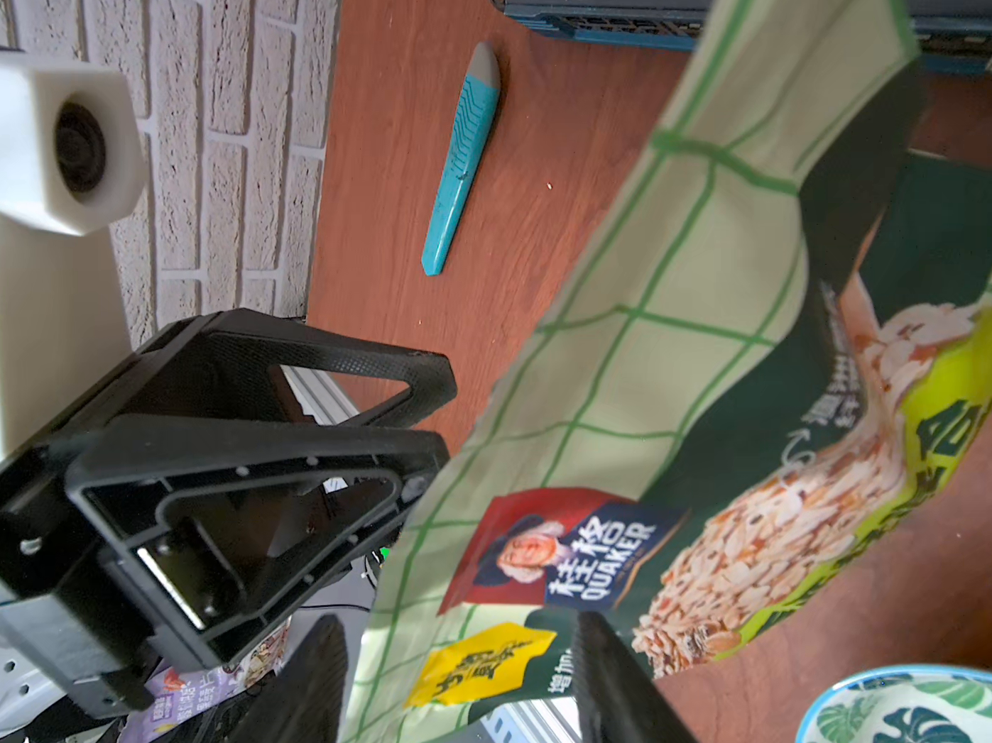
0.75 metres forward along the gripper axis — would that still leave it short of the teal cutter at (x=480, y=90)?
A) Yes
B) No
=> B
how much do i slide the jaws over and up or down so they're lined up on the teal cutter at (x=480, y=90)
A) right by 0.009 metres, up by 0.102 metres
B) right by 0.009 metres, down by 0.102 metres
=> A
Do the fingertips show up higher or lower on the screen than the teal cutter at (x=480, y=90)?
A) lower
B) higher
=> A
